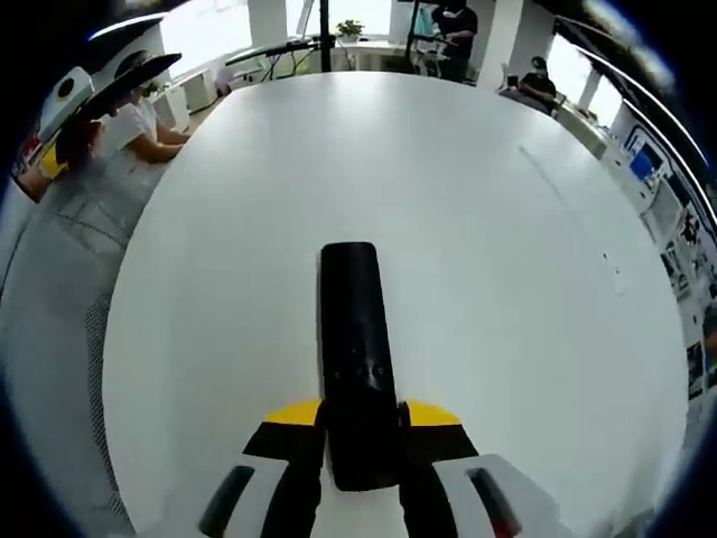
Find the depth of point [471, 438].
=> About 112 mm.
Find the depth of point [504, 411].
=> About 119 mm.
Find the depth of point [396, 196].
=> About 197 mm.
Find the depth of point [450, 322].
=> About 147 mm.
